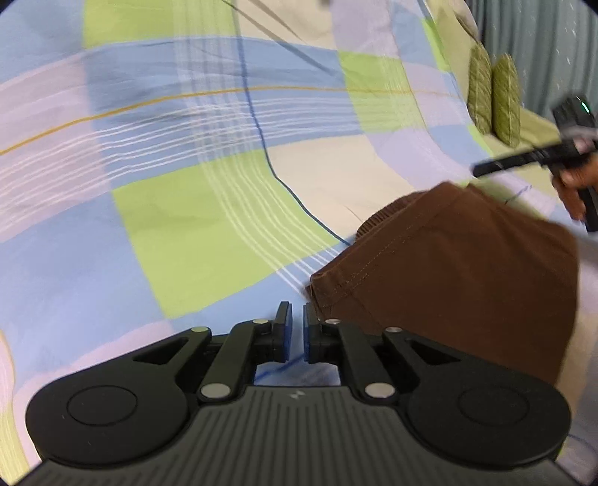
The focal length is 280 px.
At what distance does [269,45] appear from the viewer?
0.928ft

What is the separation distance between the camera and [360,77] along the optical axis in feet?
1.279

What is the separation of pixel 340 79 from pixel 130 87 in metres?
0.300

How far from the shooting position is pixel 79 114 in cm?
17.0

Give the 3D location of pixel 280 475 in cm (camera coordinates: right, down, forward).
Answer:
(-0.3, 4.1, 3.6)

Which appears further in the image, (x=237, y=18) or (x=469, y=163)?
(x=469, y=163)

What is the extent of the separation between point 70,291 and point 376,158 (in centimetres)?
41.5

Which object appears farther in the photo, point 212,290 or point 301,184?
point 301,184

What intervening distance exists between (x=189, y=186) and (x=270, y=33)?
0.729 feet

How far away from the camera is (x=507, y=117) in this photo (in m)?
0.723

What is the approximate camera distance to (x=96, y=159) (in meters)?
0.193

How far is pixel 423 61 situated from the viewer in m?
0.469

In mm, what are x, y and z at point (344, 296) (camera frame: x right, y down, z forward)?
(31, 36, 191)

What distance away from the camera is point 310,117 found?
1.131ft

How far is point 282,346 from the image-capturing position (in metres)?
0.100

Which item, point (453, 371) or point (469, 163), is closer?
point (453, 371)

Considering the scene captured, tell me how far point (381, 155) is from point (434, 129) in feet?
0.637

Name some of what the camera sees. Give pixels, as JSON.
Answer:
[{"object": "brown cloth", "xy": [448, 269]}]
